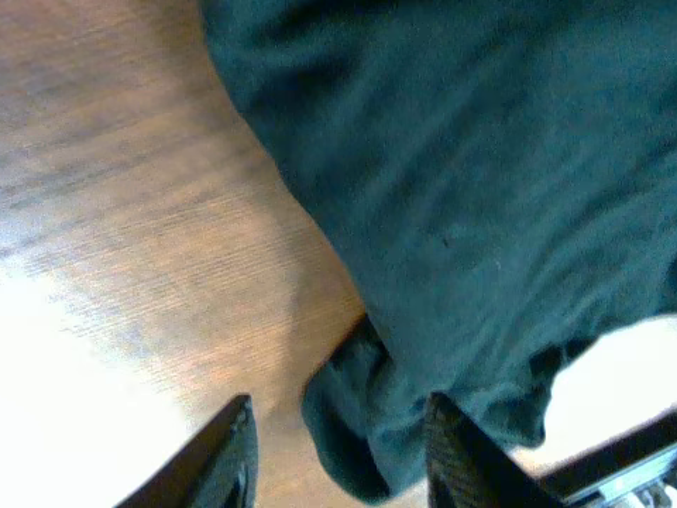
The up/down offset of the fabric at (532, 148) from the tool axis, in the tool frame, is 39 mm up.
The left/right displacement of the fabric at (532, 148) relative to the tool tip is 60 mm right.
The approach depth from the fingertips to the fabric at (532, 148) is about 73 mm.
